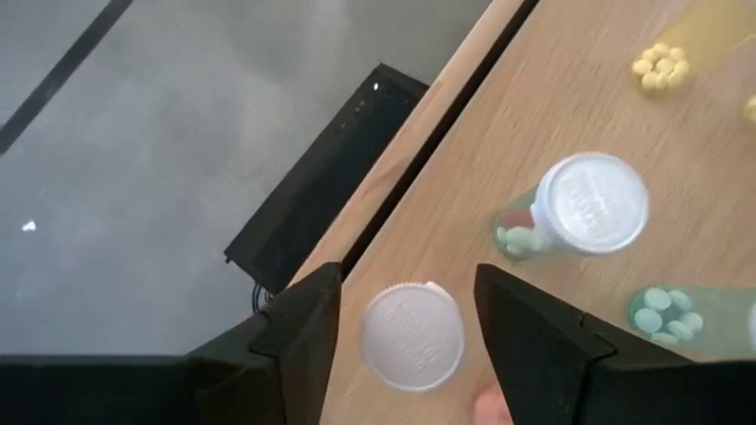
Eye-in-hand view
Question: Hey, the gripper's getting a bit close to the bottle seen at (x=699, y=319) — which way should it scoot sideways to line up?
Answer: Right.

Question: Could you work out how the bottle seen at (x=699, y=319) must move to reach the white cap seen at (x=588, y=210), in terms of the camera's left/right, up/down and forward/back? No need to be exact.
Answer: Left 7 cm, up 4 cm, back 4 cm.

